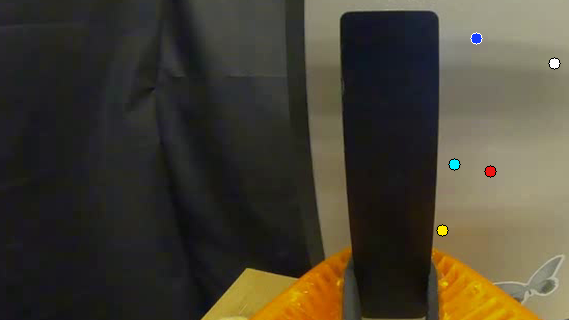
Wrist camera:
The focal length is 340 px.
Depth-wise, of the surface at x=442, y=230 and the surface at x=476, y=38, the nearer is the surface at x=476, y=38.
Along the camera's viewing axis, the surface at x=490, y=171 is 13.6 cm out.
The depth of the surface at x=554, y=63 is 10.6 cm.
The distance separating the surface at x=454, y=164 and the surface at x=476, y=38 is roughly 6.6 cm.
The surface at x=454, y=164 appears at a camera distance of 14.0 cm.
